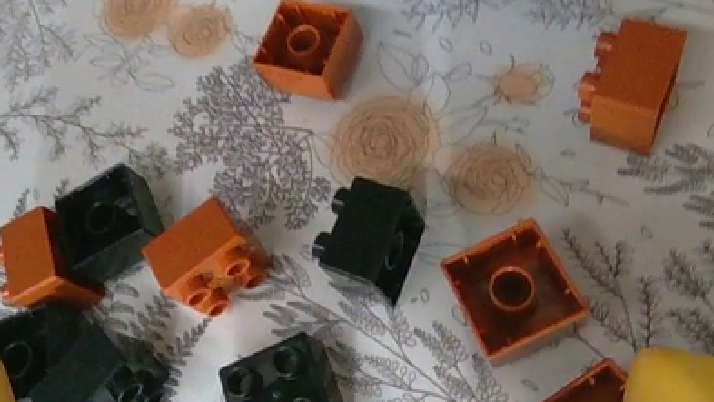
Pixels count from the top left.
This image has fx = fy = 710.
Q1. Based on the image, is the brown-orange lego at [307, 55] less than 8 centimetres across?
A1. Yes

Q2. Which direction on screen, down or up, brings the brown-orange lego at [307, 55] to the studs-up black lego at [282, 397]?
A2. Down

